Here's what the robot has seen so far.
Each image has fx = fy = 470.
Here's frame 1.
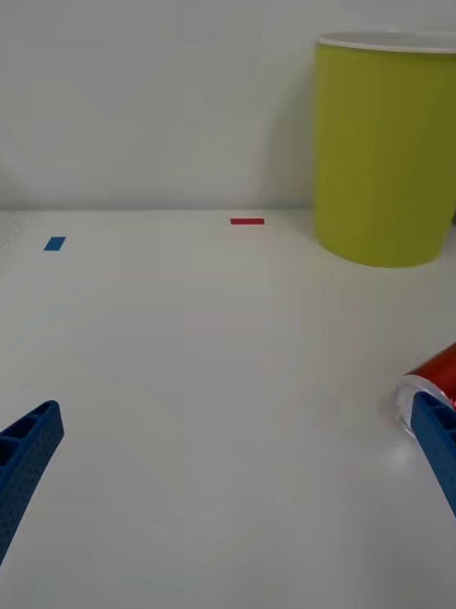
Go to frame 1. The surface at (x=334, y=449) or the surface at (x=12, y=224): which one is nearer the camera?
The surface at (x=334, y=449)
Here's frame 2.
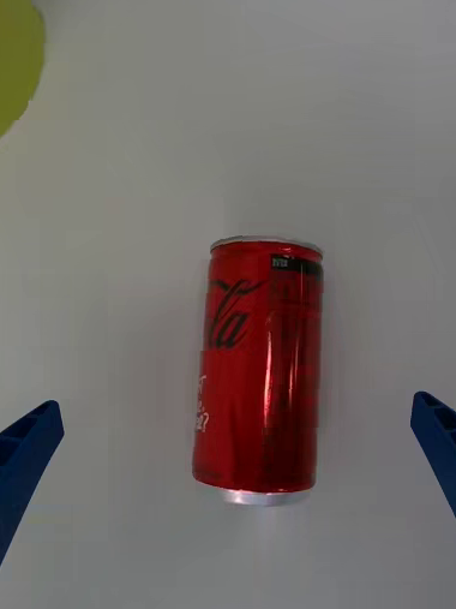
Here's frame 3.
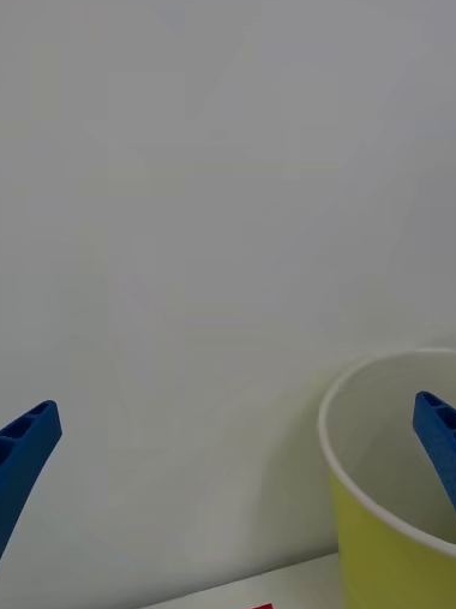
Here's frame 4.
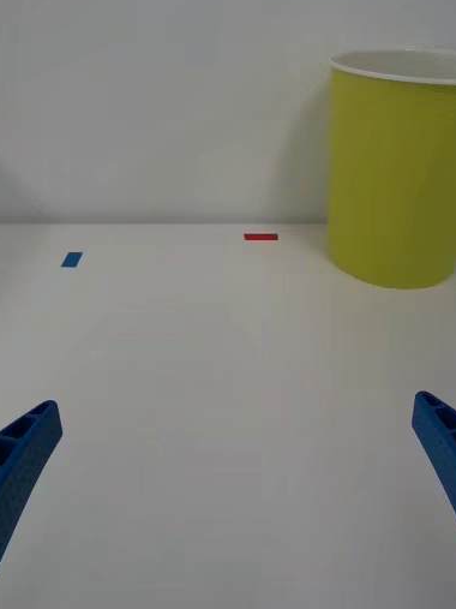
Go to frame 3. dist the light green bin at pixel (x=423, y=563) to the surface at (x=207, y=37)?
Approx. 13.4 inches
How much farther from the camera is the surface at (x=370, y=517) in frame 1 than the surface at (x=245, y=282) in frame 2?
3.6 inches
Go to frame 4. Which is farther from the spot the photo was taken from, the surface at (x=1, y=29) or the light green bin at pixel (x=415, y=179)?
The surface at (x=1, y=29)
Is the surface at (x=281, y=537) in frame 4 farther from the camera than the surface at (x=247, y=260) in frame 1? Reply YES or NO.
NO
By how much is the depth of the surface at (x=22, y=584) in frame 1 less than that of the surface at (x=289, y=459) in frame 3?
7.5 inches
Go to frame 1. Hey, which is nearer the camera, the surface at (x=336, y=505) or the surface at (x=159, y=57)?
The surface at (x=336, y=505)
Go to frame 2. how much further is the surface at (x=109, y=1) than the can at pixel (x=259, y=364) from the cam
Approx. 3.8 inches
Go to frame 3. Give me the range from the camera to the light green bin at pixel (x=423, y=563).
Approx. 10.9 inches
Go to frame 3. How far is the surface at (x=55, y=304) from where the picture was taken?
Approx. 13.2 inches
